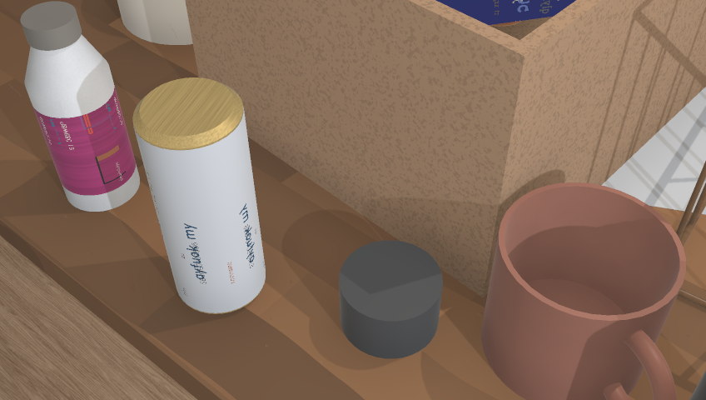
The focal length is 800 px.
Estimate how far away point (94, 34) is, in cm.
66.4
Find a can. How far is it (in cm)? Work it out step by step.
Position in the image: (203, 191)
Endpoints: (154, 208), (253, 183)
Apparent span = √((253 - 154)² + (208 - 183)²) = 102 px
Physical span ≈ 5.1 cm
Distance = focal length × physical span / apparent span = 800 × 5.1 / 102 = 40.0 cm
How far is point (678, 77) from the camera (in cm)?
53.8
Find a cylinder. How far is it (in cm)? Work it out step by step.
Position in the image: (390, 298)
Endpoints: (390, 240), (390, 358)
Apparent span = 358 - 240 = 118 px
Physical span ≈ 6.6 cm
Distance = focal length × physical span / apparent span = 800 × 6.6 / 118 = 44.7 cm
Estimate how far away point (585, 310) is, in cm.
45.4
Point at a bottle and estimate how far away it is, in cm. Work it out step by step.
Position in the image: (77, 110)
Endpoints: (37, 120), (115, 91)
Apparent span = √((115 - 37)² + (120 - 91)²) = 83 px
Physical span ≈ 4.8 cm
Distance = focal length × physical span / apparent span = 800 × 4.8 / 83 = 46.3 cm
